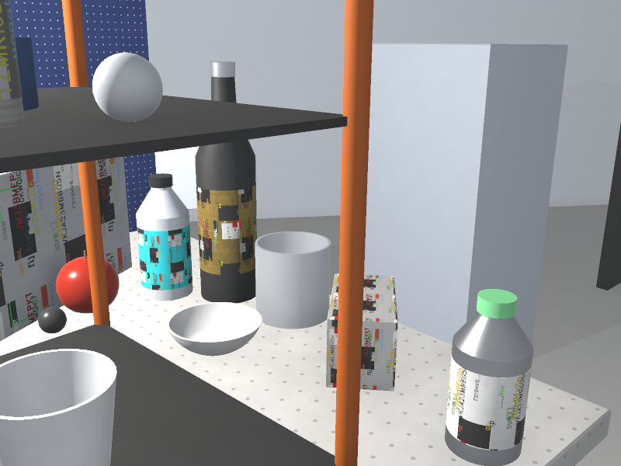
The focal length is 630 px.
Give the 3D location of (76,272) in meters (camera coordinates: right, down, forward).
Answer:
(-0.279, 0.047, 0.749)

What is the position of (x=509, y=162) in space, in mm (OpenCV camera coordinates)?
(640, -226, 2018)

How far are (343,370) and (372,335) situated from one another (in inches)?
5.34

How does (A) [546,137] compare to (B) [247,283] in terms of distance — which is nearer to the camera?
(B) [247,283]

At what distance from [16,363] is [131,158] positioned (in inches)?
28.23

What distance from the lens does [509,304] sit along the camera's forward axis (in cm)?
48.3

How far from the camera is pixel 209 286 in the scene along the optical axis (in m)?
0.812

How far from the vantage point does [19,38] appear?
419mm

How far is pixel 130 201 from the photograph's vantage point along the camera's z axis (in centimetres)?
113.8

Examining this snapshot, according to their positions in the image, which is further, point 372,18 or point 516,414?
point 516,414

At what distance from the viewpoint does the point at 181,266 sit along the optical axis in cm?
81.8

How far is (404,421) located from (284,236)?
312 mm

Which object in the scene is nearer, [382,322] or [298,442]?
[298,442]

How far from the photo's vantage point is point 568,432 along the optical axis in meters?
0.549

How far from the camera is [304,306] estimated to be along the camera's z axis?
0.738 m

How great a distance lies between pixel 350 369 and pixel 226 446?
13.5cm

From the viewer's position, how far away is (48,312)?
2.341 ft
